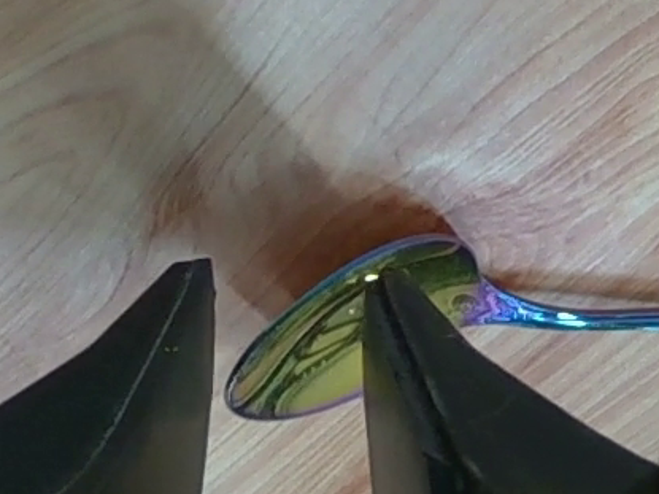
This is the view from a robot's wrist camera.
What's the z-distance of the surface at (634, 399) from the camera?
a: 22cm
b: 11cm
a
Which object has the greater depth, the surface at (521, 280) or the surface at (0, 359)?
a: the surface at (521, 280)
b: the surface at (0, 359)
a
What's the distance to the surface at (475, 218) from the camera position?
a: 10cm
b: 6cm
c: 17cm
c
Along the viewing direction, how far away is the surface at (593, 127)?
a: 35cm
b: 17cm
b
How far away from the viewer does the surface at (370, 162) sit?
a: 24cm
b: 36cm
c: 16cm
c
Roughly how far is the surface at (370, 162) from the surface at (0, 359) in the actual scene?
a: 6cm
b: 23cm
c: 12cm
a
